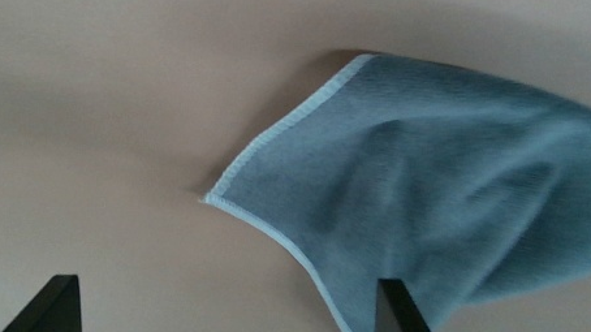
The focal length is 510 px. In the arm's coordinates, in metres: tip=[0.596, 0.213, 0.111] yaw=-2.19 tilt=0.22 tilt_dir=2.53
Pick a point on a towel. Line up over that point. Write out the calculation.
Towel: at (470, 188)
Going straight down, the gripper lands at: (242, 150)
Error right in the image ~ 0.122 m
Error up in the image ~ -0.023 m
Image right, in the arm's axes = (cos(yaw), sin(yaw)) = (cos(-2.19), sin(-2.19)) = (-0.580, -0.814)
Image up, in the arm's axes = (-sin(yaw), cos(yaw)) = (0.814, -0.580)
Move = error right * image right + error up * image up = 0.122 * (-0.580, -0.814) + (-0.023) * (0.814, -0.580) = (-0.089, -0.086) m
Goal = tip + move = (0.596, 0.213) + (-0.089, -0.086) = (0.507, 0.127) m
Distance to move = sqrt((-0.089)**2 + (-0.086)**2) = 0.124 m
Lined up before moving (within 0.02 m)? 0.124 >= 0.02, so no
